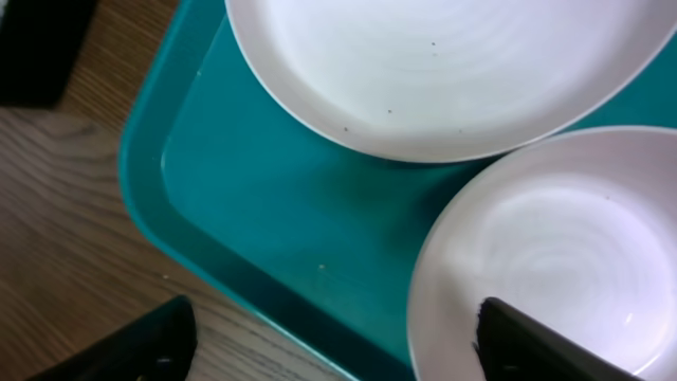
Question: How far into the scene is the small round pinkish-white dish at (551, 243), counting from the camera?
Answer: 0.140 metres.

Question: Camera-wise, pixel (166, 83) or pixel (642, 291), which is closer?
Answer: It looks like pixel (642, 291) is nearer.

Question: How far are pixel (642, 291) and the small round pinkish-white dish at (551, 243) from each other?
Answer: That's roughly 0.037 metres.

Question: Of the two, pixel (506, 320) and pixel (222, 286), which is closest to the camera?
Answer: That's pixel (506, 320).

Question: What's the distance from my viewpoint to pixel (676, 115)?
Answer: Estimated at 0.135 metres.

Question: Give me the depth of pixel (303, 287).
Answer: 0.171 metres or so.

